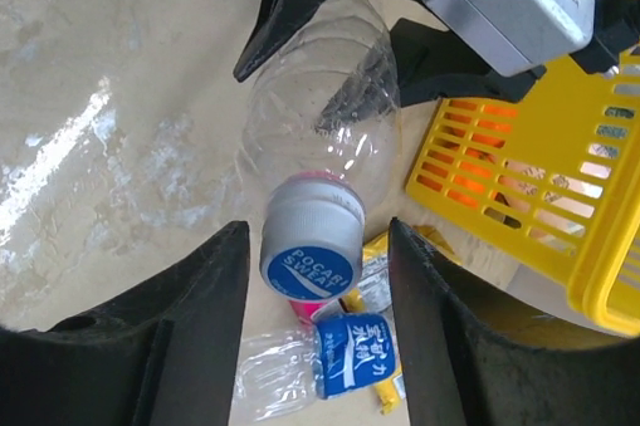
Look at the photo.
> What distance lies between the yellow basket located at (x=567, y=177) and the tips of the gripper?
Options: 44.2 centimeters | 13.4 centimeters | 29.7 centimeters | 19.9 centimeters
29.7 centimeters
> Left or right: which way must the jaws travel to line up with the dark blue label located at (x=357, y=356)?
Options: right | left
right
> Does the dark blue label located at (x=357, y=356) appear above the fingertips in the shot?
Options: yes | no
no
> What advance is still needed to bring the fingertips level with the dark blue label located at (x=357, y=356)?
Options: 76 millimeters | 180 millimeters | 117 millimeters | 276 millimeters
76 millimeters
